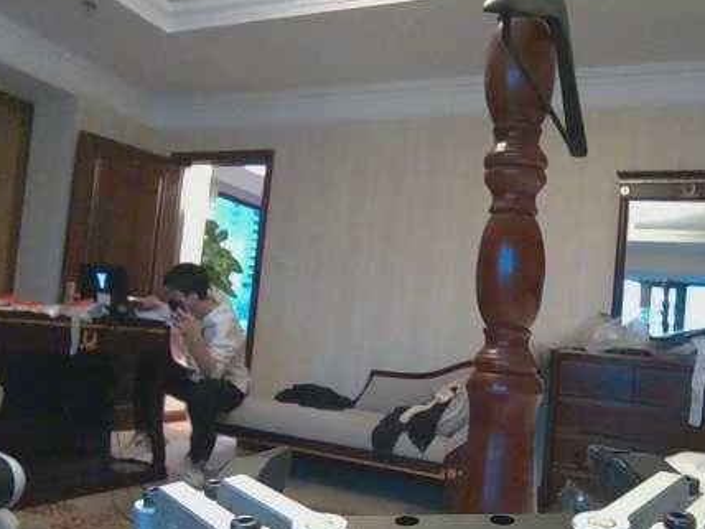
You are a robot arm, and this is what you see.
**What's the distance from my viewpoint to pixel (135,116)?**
approximately 5001 millimeters

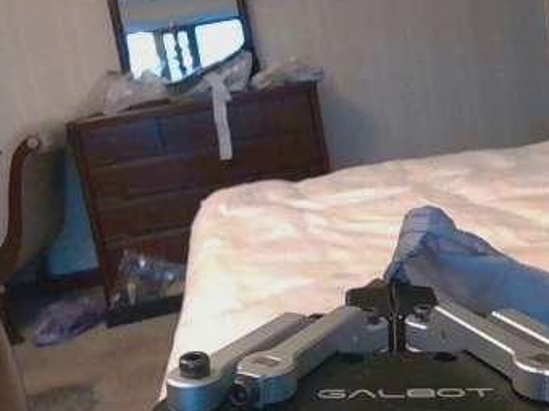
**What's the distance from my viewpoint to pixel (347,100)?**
approximately 3556 millimeters

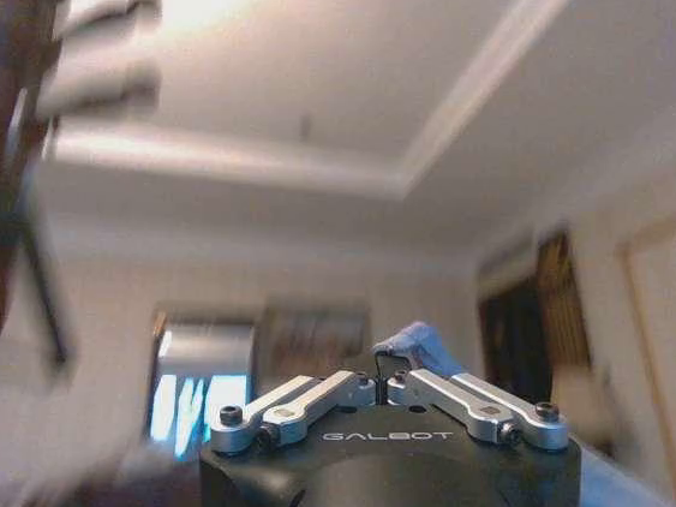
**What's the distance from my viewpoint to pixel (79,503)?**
approximately 2415 millimeters

